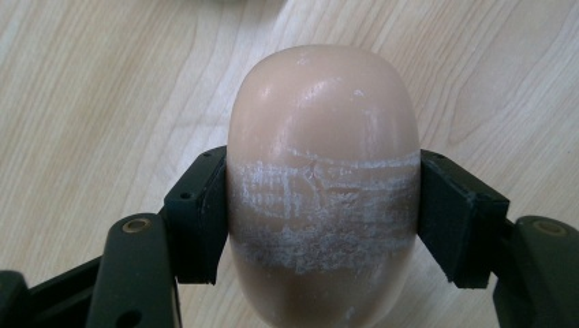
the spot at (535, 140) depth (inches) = 5.3
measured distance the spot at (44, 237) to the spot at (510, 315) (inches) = 7.8
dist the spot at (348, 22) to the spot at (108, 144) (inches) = 5.0
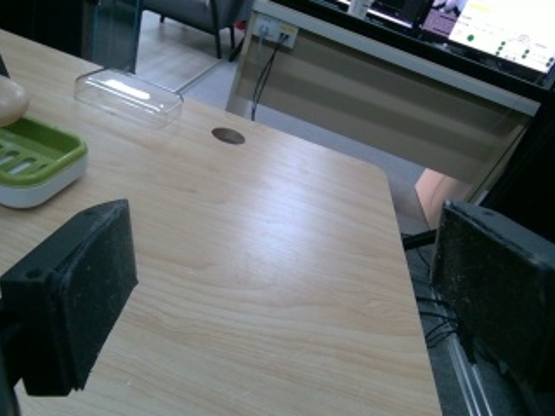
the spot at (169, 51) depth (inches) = 109.1
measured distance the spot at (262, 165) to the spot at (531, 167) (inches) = 40.3
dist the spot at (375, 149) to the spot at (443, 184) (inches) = 20.6
